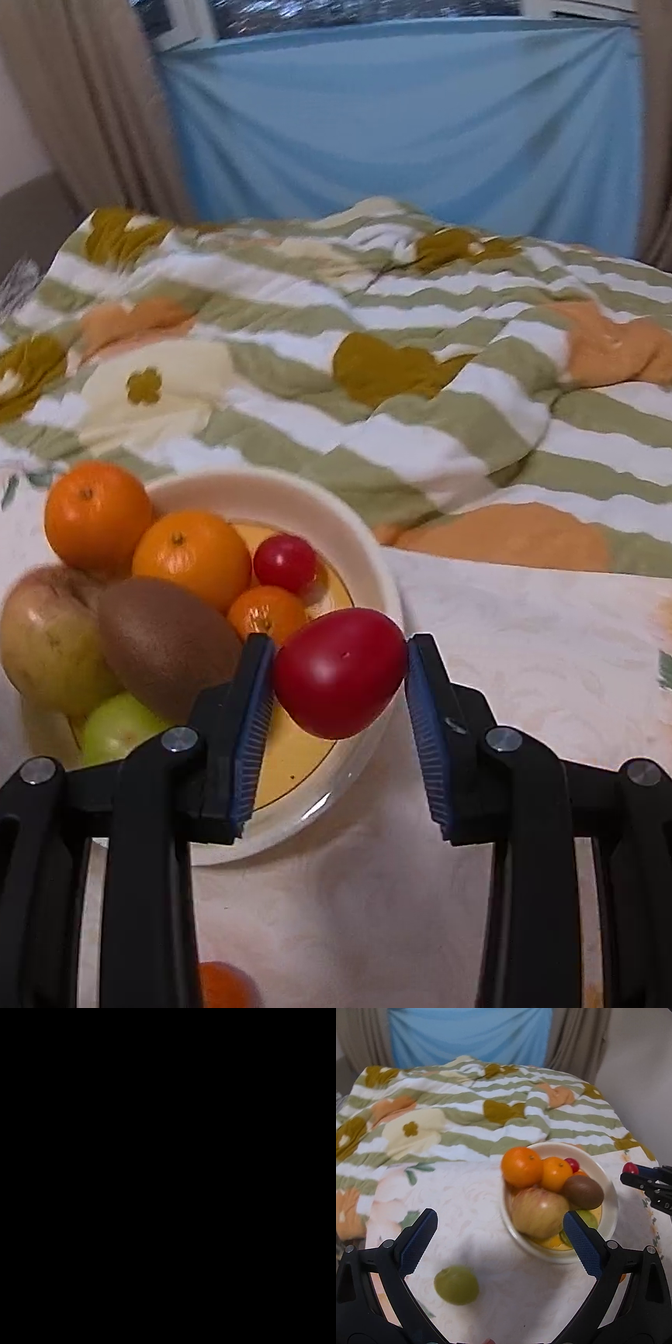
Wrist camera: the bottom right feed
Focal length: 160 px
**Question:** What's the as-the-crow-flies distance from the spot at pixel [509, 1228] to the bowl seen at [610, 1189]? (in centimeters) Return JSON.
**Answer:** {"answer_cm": 19.0}

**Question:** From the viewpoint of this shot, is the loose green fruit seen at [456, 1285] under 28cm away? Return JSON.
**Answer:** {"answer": true}

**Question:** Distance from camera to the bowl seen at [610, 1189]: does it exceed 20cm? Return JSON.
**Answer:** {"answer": true}

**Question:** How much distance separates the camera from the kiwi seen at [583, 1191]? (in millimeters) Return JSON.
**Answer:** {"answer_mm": 182}

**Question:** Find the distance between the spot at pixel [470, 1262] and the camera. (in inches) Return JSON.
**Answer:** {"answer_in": 7.7}

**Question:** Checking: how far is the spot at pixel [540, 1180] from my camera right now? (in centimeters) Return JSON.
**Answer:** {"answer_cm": 21.5}

